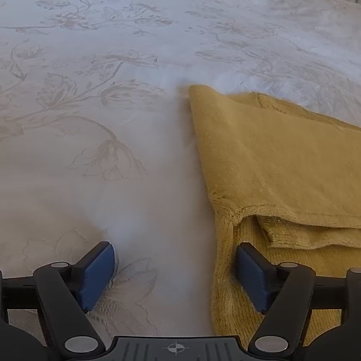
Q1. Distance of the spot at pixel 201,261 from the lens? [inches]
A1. 5.3 in

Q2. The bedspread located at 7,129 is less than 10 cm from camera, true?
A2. no

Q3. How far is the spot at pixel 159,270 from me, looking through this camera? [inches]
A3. 5.0 in

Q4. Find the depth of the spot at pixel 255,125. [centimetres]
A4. 23.1 cm

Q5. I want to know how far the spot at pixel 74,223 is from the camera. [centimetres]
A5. 13.9 cm

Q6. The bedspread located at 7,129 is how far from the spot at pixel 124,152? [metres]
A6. 0.084 m

